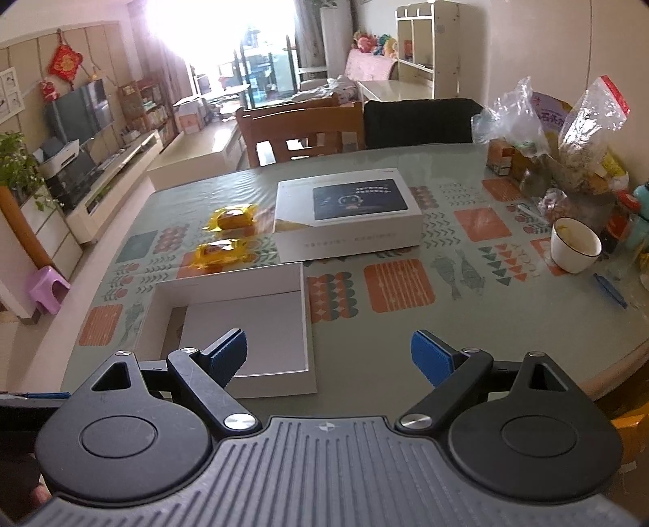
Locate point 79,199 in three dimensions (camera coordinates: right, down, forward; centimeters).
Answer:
(-225.1, -55.2, 196.7)

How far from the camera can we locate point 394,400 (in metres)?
0.339

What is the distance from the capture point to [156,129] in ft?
10.701

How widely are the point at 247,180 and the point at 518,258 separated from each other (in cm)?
69.3

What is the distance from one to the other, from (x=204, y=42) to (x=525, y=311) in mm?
4791

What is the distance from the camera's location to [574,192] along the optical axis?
0.505m

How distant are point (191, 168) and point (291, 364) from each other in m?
2.236

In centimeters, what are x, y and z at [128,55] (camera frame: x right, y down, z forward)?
(-275.2, -281.5, 268.8)

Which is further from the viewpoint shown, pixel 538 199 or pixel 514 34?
pixel 514 34

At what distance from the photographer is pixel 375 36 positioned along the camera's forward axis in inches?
95.64

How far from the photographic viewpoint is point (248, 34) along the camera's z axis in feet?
10.900

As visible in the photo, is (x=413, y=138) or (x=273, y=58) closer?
(x=413, y=138)

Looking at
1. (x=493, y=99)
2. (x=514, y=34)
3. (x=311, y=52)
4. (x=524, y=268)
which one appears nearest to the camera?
(x=524, y=268)

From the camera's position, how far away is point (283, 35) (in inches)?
134.80

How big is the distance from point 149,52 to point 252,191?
425.1 cm

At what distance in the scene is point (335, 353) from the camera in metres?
0.398

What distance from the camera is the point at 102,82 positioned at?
229.0 cm

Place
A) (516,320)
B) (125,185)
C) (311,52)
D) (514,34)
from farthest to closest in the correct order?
(311,52) > (125,185) > (514,34) > (516,320)

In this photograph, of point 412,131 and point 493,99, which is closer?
point 412,131

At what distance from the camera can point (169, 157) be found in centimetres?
222.2

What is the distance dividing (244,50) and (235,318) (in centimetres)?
452.8

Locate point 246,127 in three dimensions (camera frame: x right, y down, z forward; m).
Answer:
(-0.282, -0.455, 0.924)

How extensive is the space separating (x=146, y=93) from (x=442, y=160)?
165.78 inches
